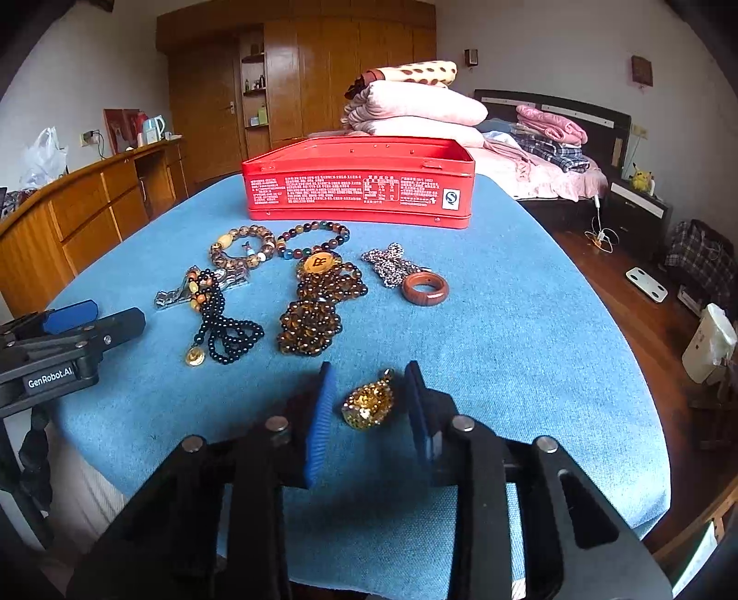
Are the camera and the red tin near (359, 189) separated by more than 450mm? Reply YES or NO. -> NO.
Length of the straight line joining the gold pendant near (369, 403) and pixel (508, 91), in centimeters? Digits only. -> 335.3
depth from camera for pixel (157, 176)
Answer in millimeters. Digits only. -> 1397
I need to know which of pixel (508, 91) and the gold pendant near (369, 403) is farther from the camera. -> pixel (508, 91)
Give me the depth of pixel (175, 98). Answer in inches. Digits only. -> 92.6
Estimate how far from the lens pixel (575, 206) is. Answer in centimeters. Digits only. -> 142.9
